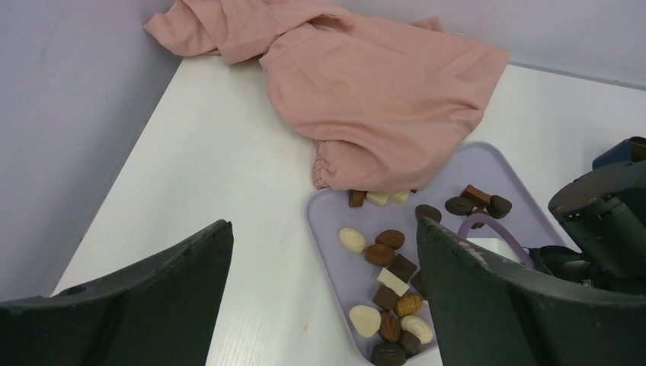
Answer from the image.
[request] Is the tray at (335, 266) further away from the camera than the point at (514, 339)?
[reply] Yes
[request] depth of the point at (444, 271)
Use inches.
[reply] Approximately 4.4 inches
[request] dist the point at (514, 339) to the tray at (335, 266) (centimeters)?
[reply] Approximately 33.1 centimeters
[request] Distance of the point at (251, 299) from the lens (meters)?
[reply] Approximately 0.372 meters
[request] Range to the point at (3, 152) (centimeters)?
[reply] Approximately 31.8 centimeters
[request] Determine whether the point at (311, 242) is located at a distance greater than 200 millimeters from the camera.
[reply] Yes
